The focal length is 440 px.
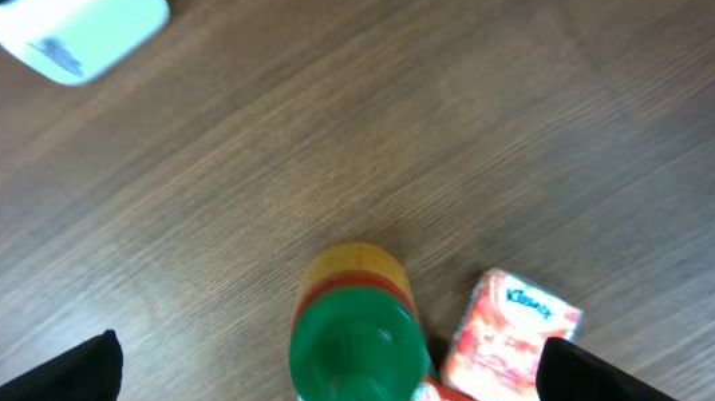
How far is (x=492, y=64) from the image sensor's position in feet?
0.946

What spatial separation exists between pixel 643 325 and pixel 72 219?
37.3cm

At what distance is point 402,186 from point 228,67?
0.141 metres

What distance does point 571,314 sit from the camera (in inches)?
9.90

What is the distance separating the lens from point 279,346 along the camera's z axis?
275 millimetres

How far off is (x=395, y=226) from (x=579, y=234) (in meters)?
0.115

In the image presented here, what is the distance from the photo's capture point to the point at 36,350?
27.3 cm

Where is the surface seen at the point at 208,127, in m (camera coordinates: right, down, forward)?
(-0.100, -0.049, 0.284)

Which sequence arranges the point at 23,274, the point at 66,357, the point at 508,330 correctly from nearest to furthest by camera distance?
the point at 66,357 < the point at 508,330 < the point at 23,274

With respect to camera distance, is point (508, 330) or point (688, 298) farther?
point (688, 298)

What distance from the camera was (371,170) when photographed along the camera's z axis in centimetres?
28.3

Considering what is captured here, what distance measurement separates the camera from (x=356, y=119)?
28.5cm

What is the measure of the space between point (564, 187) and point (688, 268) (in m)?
0.089

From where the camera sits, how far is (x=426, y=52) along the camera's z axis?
0.289 metres

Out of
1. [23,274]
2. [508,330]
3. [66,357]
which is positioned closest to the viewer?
[66,357]

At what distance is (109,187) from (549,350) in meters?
0.282

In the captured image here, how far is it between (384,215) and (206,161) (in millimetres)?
123

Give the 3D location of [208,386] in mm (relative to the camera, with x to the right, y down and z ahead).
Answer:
(-96, 120, 272)

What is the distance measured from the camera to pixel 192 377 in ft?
0.894

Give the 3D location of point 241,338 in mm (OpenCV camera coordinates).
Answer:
(-75, 89, 275)

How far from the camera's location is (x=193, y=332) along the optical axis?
10.82 inches

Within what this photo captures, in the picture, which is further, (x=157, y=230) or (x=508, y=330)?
(x=157, y=230)
